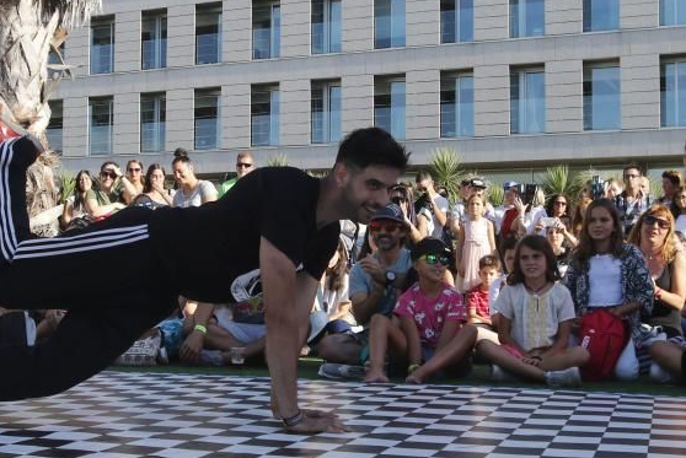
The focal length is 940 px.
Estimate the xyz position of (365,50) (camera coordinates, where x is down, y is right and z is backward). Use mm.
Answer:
(-4842, 612, -25667)

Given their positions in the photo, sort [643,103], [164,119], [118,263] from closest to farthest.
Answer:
1. [118,263]
2. [643,103]
3. [164,119]

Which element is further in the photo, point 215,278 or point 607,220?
point 607,220

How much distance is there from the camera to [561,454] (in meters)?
3.99

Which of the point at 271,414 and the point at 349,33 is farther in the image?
the point at 349,33

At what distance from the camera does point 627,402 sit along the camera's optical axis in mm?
5794

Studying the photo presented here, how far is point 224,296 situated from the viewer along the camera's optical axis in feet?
13.2

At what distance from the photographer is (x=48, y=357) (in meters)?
3.87

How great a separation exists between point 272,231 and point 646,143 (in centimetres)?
2078

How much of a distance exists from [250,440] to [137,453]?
558mm

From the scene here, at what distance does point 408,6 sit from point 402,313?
64.0ft

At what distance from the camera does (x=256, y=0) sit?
2717 centimetres

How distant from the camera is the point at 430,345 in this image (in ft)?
23.3

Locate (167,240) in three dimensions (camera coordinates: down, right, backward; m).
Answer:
(0.05, -0.71, -3.81)

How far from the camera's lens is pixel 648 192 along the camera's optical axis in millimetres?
10558

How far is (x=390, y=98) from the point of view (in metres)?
25.5

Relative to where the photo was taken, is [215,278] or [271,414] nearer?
[215,278]

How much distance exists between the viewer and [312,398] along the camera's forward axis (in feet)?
19.4

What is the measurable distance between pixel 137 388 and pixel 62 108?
2466 cm

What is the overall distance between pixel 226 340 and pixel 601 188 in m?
6.92

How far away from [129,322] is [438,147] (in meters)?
21.2

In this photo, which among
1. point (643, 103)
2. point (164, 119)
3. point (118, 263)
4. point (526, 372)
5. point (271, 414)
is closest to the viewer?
point (118, 263)

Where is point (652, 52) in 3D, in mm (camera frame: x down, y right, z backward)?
(-4271, 7453, -23026)
